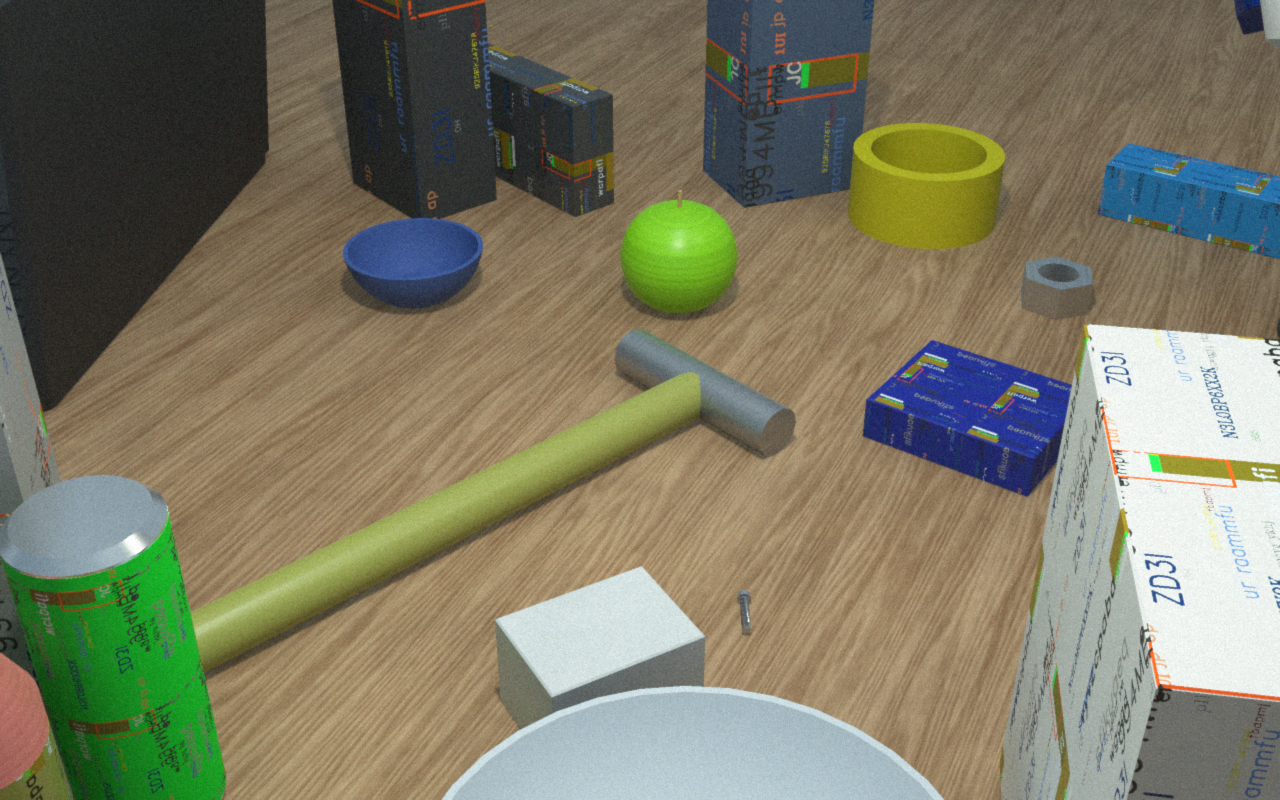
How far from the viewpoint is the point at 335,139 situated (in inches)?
42.76

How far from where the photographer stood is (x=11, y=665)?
448mm

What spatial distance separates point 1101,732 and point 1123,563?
0.04 m

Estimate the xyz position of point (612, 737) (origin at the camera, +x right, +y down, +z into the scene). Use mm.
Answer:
(-10, 122, 516)

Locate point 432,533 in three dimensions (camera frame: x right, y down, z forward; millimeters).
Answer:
(-94, 60, 644)

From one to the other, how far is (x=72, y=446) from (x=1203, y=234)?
70.6 centimetres

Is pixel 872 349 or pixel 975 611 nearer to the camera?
pixel 975 611

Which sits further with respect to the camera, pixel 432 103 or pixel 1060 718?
pixel 432 103

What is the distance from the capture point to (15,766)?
43.9cm

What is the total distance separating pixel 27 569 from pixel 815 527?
14.18 inches

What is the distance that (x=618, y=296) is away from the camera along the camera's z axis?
874 millimetres

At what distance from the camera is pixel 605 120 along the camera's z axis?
3.118 feet

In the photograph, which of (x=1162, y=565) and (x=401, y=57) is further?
(x=401, y=57)

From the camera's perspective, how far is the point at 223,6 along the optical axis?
2.985ft

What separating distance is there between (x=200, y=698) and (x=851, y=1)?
635mm

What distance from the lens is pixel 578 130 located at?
93.8 cm

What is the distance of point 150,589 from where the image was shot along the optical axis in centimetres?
46.4
